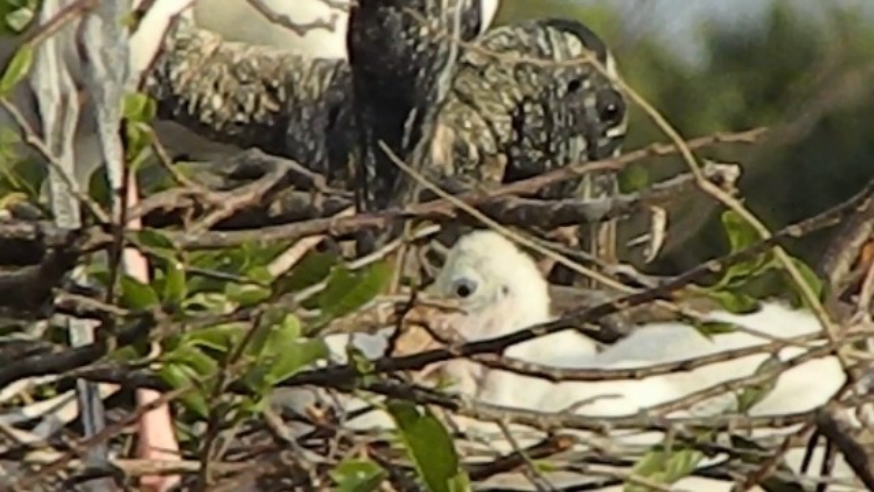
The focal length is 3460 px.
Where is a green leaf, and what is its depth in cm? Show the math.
Location: (353, 290)
Edges: (320, 308), (389, 268)
Size in the image = √((389 - 320)² + (308 - 268)²) = 80 px
True size ≈ 5.0 cm
Depth = focal length · true size / size in the image = 3460 · 5.0 / 80 = 216.2 cm
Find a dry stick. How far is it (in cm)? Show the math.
Location: (437, 205)
Edges: (175, 243), (759, 134)
Size in the image = √((759 - 175)² + (243 - 134)²) = 594 px
True size ≈ 38.3 cm
Depth = focal length · true size / size in the image = 3460 · 38.3 / 594 = 223.1 cm
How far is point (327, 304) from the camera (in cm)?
214.9
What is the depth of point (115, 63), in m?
2.217
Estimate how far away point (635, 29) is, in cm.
335.7
